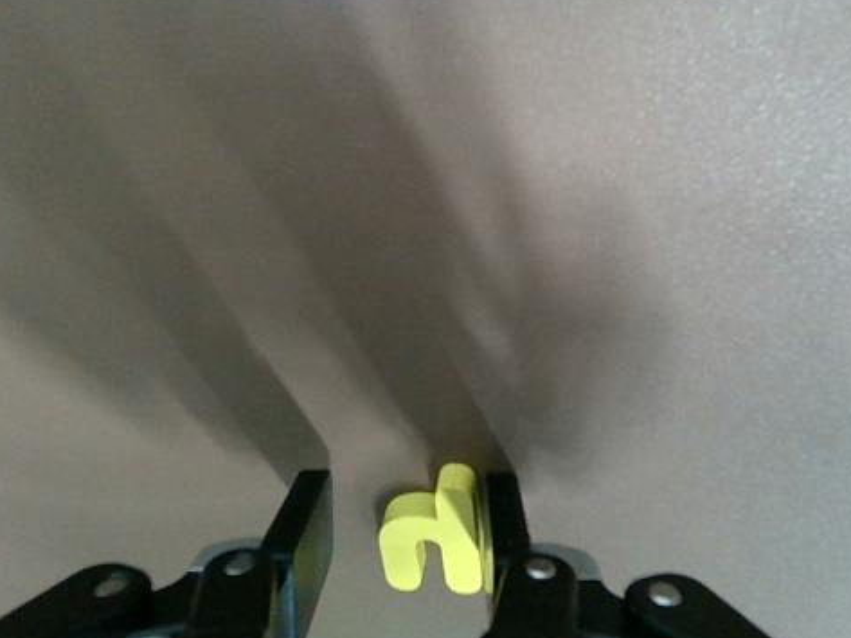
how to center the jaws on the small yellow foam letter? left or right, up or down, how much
right 0.010 m / up 0.011 m
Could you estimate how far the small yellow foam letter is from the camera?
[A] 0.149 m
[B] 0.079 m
[A]
